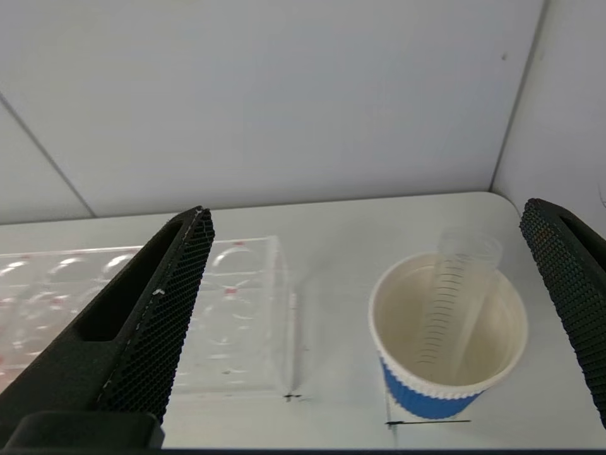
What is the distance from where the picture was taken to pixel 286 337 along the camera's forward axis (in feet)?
0.96

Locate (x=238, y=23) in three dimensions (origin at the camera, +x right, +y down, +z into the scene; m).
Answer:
(-0.043, -0.138, 0.283)

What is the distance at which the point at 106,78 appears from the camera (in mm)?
315

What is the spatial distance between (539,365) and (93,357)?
0.917ft

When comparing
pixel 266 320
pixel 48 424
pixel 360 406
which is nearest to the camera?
pixel 48 424

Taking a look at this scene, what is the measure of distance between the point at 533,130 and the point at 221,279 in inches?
10.09

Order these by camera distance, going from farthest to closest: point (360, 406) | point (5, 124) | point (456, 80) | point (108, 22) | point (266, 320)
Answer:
point (5, 124) → point (456, 80) → point (108, 22) → point (360, 406) → point (266, 320)

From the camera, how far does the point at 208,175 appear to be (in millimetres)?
384

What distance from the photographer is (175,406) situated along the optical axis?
11.00 inches

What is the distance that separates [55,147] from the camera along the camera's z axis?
365mm

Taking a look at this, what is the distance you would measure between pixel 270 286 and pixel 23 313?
0.18 metres

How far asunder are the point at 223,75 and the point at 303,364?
218mm

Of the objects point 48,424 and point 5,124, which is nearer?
point 48,424

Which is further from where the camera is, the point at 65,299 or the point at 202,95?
the point at 202,95

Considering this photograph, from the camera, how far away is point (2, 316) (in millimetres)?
300

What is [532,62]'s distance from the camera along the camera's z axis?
11.64 inches

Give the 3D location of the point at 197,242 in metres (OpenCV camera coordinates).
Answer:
(-0.030, 0.004, 0.119)

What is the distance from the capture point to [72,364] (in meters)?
0.07

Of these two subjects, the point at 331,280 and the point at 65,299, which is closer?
the point at 65,299

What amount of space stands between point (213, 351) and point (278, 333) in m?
0.04

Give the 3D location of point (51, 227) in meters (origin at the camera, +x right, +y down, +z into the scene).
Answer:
(-0.241, 0.000, 0.415)

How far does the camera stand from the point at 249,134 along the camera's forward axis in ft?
1.15

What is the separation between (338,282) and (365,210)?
81mm
